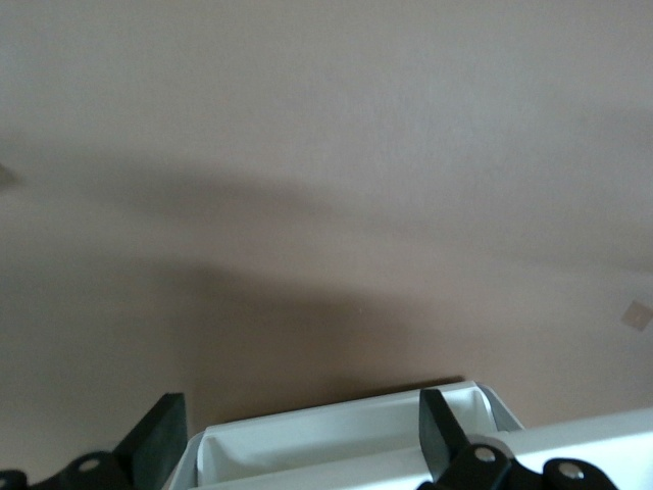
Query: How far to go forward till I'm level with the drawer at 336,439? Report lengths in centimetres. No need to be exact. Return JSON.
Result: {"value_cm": 18}
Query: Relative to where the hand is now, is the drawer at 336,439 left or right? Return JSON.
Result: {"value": "right"}
